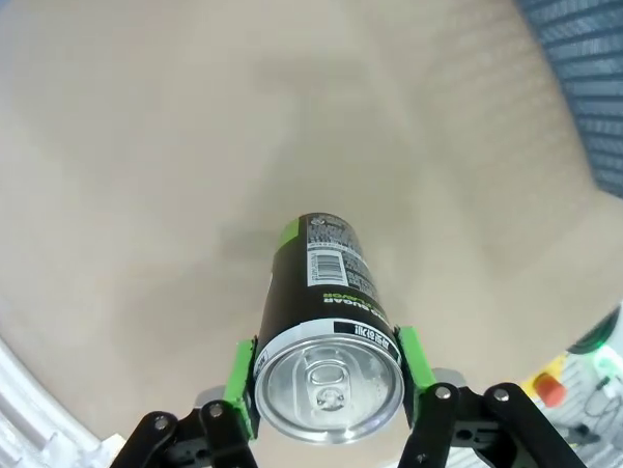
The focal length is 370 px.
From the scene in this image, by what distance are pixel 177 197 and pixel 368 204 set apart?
146 millimetres

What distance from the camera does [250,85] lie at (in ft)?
0.84

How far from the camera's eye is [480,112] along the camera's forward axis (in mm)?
273

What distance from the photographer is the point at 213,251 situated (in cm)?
28.4

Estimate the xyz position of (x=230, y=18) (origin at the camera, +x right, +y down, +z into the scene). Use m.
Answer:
(-0.060, -0.160, 0.243)

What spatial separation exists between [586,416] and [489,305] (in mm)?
529

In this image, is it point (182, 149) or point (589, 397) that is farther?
point (589, 397)

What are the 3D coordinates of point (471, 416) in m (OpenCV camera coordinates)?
(0.048, 0.054, 0.096)

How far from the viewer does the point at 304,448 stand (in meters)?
0.34

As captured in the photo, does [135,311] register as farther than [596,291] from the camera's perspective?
No

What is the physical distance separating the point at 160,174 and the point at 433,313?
0.25 metres

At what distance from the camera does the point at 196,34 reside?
0.24m

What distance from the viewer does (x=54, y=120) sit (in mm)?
247

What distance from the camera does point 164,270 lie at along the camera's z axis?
28.4 cm

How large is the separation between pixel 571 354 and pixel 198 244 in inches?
23.73

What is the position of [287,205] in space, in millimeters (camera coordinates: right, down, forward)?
(-18, -21, 280)

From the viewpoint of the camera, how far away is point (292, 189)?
27.7 centimetres

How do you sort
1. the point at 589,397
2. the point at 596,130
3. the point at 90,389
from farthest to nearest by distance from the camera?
the point at 589,397, the point at 90,389, the point at 596,130

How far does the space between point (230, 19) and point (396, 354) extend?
0.824 feet

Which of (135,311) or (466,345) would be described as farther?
(466,345)

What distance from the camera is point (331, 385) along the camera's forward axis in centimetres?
12.1

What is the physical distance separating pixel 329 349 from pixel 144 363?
0.838ft

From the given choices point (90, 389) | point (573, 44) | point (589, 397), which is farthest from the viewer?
point (589, 397)
